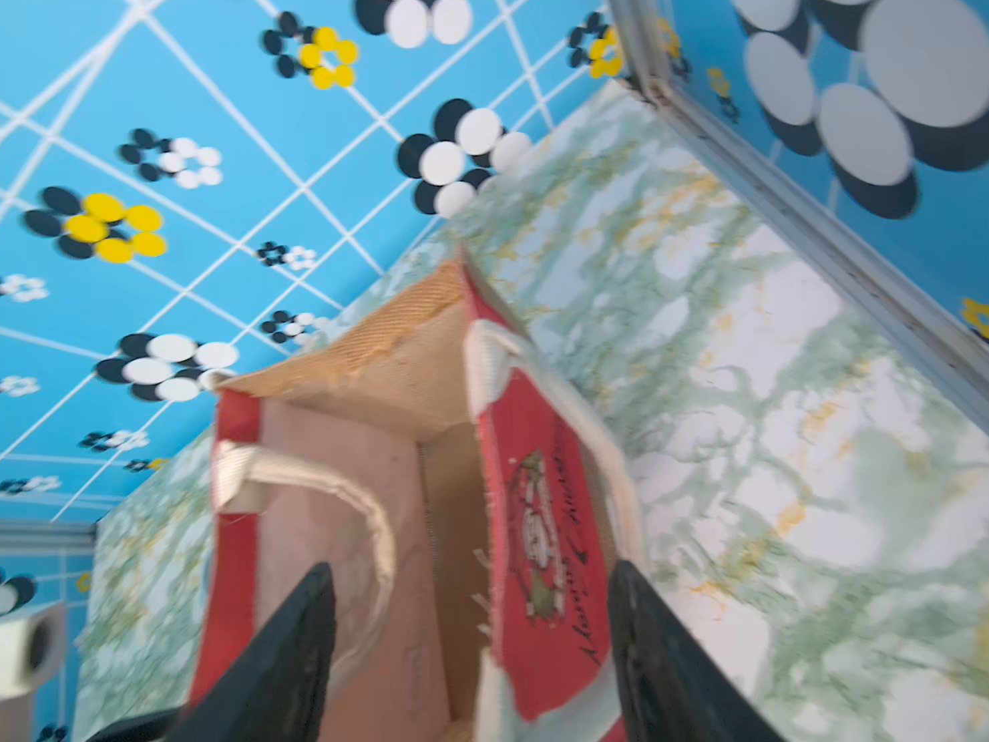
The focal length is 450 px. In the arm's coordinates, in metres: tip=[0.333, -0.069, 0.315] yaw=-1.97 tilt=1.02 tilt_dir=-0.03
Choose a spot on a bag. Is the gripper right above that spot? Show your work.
Bag: pixel (488, 465)
Where the gripper would land: (662, 577)
Offset right in the image ≈ -0.027 m
Offset up in the image ≈ 0.039 m
Image right, in the arm's axes = (cos(yaw), sin(yaw)) = (cos(-1.97), sin(-1.97)) = (-0.389, -0.921)
Image up, in the arm's axes = (-sin(yaw), cos(yaw)) = (0.921, -0.389)
Move = offset right × image right + offset up × image up = -0.027 × (-0.389, -0.921) + 0.039 × (0.921, -0.389) = (0.046, 0.010) m
Goal = tip + move = (0.333, -0.069) + (0.046, 0.010) = (0.379, -0.059) m
Length of the move = √(0.046² + 0.010²) = 0.047 m
Lined up (within 0.02 m)? 0.047 ≥ 0.02, so no
